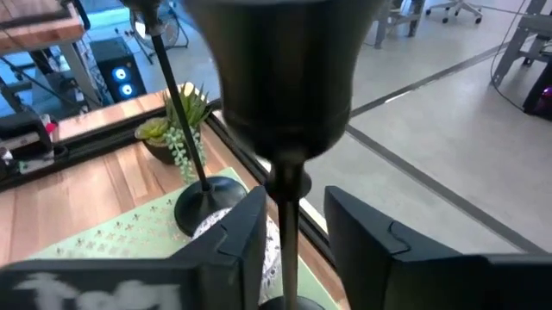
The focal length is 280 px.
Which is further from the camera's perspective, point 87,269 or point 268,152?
point 268,152

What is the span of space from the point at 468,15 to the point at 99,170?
4.644 meters

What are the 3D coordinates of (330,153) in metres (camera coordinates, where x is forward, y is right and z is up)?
(1.771, 0.355, 0.004)

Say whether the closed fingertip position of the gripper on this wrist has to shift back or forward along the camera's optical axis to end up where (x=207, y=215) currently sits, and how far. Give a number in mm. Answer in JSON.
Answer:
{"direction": "forward", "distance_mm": 130}

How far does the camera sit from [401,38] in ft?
10.435

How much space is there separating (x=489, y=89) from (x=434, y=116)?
726mm

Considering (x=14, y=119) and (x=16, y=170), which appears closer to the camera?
(x=14, y=119)

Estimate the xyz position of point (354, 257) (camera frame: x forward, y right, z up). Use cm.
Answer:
(7.9, 2.2, -2.9)

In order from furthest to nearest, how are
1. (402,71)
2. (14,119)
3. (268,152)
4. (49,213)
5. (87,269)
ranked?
(402,71)
(49,213)
(14,119)
(268,152)
(87,269)

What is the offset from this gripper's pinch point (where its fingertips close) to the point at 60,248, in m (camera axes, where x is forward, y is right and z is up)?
(0.128, -0.193, -0.062)

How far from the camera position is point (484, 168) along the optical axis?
1.631 meters

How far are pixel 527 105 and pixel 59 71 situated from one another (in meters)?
3.676

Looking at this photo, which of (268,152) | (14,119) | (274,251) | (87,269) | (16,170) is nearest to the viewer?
(87,269)

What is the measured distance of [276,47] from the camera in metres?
0.054

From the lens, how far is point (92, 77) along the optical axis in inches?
59.38

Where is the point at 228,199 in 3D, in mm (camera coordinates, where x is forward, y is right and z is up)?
(248, -40, -40)

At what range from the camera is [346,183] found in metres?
1.579

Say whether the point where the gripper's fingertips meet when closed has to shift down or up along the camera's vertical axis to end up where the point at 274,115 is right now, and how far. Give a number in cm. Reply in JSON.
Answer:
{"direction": "up", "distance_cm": 2.7}

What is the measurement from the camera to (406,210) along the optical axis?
142.8 cm

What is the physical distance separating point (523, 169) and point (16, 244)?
2.181 m

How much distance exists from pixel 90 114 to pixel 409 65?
2774 millimetres

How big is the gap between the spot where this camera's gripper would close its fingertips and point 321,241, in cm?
30.0

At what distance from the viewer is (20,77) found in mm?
2220

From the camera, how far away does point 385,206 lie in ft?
4.760

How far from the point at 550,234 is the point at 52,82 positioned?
11.039 ft

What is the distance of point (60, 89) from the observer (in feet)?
7.185

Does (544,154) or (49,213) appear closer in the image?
(49,213)
